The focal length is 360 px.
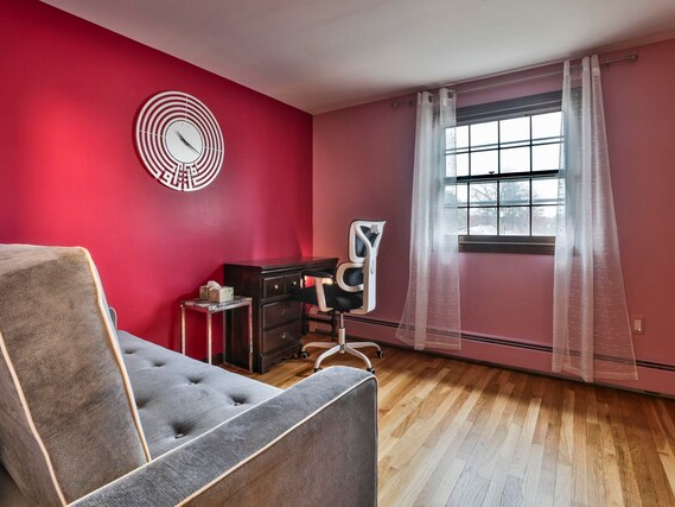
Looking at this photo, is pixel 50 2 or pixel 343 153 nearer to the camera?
pixel 50 2

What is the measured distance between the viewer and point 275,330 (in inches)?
117

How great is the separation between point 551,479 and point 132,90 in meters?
3.25

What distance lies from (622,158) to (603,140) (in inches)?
7.7

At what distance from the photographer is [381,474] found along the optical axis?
5.58ft

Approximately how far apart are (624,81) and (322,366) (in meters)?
3.05

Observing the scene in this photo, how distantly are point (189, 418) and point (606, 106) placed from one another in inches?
128

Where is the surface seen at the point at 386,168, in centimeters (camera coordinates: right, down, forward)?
(47, -84, 360)

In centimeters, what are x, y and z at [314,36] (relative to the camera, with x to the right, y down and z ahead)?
(-15, -144, 242)

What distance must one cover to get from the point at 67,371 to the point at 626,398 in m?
3.20

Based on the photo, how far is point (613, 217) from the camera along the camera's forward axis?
258 centimetres

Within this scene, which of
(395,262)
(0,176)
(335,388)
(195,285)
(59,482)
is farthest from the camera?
(395,262)

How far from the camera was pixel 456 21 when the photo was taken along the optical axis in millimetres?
2281

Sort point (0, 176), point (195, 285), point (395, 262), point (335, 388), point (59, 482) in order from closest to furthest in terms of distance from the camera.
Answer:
point (59, 482) → point (335, 388) → point (0, 176) → point (195, 285) → point (395, 262)

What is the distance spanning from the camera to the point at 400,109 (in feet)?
11.5

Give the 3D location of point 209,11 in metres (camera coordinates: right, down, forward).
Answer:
(-0.75, -1.42, 2.11)

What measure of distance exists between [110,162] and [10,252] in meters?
2.04

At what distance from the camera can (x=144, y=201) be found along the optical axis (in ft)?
8.22

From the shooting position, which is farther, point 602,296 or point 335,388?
point 602,296

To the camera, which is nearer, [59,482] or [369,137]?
[59,482]

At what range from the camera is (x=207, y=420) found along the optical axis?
1156 millimetres

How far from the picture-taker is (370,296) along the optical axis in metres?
2.96

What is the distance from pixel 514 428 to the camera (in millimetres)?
2135
